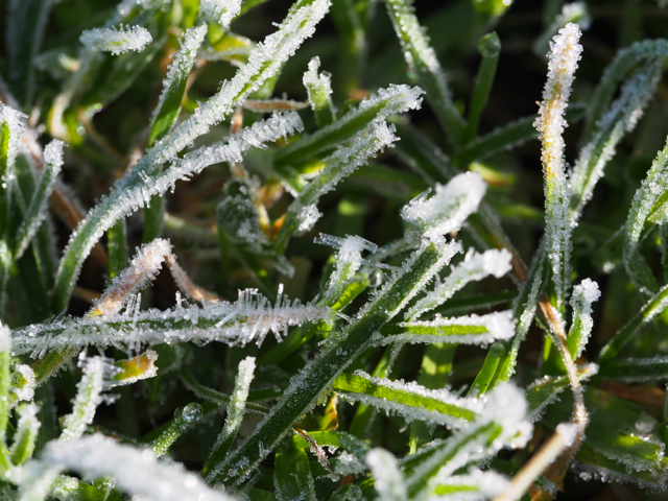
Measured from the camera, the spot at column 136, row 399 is 12 cm away.
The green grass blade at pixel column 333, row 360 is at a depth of 10 cm.
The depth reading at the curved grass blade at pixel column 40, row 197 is 11 cm.
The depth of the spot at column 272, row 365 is 11 cm.
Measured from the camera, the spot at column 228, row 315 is 10 cm away.
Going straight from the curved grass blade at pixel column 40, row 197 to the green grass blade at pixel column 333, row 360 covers 4 cm.
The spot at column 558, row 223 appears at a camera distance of 11 cm.
